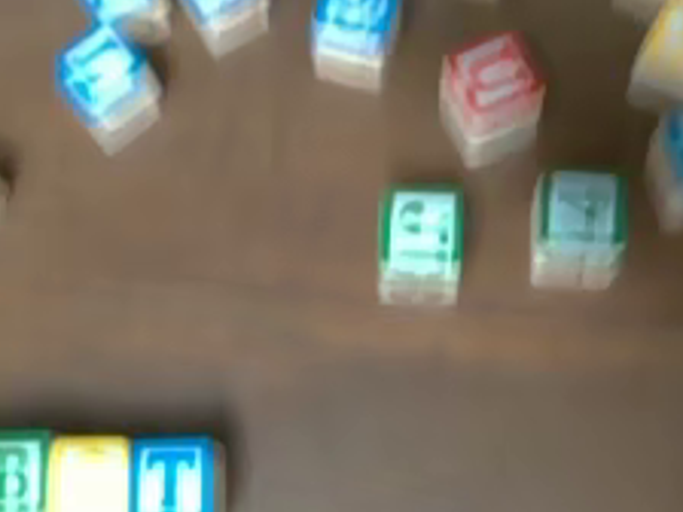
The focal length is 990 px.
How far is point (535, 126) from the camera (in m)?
0.399
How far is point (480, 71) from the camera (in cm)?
38.1
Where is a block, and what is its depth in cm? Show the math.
Position in the image: (89, 498)
Edge pixels: (50, 490), (129, 490)
Size in pixels = 129 - 50 = 79 px
True size ≈ 2.9 cm
Distance = focal length × true size / size in pixels = 990 × 2.9 / 79 = 36.3 cm
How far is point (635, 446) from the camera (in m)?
0.362
